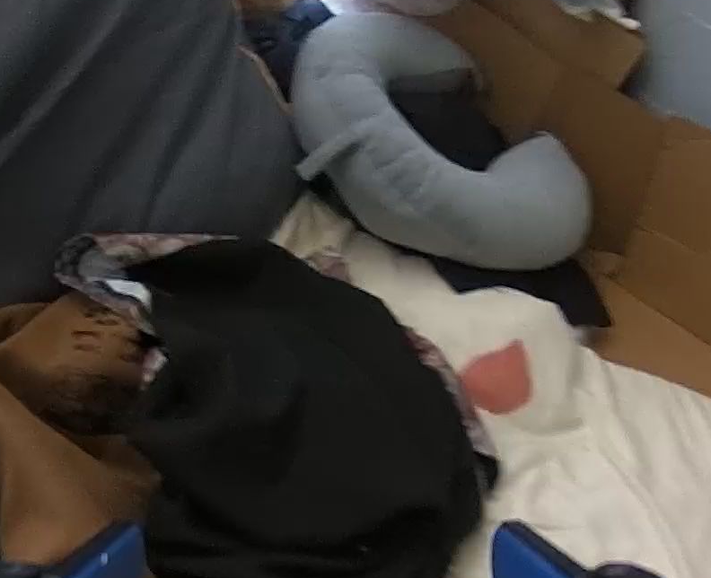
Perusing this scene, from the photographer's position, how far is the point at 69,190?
0.421 m

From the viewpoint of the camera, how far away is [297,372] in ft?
1.224

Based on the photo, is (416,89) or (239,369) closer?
(239,369)

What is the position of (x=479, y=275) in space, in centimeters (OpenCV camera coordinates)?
(10.6, -1.3, 55.8)

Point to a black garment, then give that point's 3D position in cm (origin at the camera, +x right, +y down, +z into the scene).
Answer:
[303,451], at (-2.8, 8.7, 34.7)

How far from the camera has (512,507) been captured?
459mm

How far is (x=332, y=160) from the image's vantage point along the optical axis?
20.73 inches

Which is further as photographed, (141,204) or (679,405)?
(679,405)

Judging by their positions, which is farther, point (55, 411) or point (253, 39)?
point (253, 39)

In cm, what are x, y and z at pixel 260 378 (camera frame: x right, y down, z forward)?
(-5.2, 4.8, 35.6)

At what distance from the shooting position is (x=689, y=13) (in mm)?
545

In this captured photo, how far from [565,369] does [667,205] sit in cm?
23.9

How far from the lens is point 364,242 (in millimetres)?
582

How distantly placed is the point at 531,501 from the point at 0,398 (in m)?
0.372

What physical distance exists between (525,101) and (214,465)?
50.5 cm

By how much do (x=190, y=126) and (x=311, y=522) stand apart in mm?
302

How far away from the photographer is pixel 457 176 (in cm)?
53.4

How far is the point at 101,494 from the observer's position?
0.305 meters
